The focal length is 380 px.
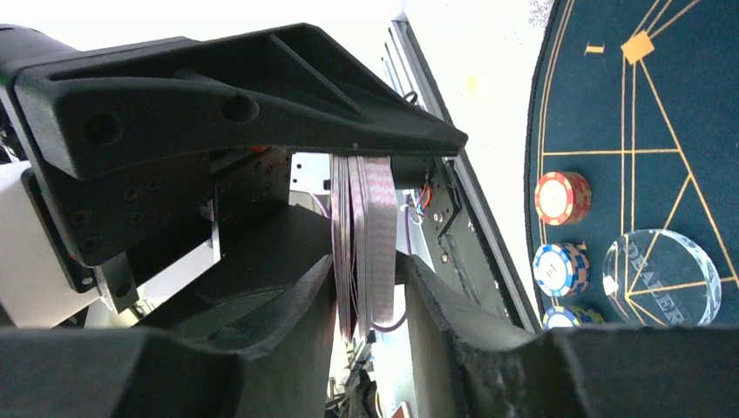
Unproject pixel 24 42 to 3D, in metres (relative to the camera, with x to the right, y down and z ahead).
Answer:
(-0.140, -0.069, 0.151)

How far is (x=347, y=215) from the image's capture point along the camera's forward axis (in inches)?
4.92

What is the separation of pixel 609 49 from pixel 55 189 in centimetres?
30.3

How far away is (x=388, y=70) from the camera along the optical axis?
0.69 meters

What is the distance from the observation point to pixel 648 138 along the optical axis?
22.6cm

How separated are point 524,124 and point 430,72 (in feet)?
0.78

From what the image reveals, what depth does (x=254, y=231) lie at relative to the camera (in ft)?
0.60

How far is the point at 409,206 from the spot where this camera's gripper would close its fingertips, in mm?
473

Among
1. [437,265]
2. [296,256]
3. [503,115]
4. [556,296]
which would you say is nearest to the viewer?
[296,256]

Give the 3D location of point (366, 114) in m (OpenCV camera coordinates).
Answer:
(-0.002, -0.034, 0.130)

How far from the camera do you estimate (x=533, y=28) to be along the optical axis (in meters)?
0.32

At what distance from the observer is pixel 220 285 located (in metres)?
0.15

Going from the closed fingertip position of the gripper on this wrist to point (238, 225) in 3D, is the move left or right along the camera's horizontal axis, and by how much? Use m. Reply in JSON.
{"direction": "left", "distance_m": 0.060}

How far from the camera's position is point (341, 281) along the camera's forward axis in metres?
0.13

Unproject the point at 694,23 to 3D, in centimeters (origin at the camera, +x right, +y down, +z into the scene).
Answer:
(17.2, -10.2, 20.0)

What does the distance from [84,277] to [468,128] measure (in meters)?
0.39

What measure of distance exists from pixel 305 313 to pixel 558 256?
0.25 meters

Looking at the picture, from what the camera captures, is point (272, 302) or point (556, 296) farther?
point (556, 296)

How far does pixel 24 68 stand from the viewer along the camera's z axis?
0.260ft

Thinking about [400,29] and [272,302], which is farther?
[400,29]

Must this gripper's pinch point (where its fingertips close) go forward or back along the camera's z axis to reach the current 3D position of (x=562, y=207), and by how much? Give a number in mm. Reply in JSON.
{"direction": "forward", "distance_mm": 126}

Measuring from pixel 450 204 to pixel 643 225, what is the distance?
24.9 centimetres

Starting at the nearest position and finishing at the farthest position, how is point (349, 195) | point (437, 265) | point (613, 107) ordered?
point (349, 195) < point (613, 107) < point (437, 265)

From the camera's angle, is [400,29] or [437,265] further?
[400,29]

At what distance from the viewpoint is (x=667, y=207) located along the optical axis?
217mm

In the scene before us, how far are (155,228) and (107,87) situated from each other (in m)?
0.06

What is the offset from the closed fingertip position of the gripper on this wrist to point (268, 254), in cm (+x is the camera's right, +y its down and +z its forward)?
(-4.7, 0.1, 2.2)
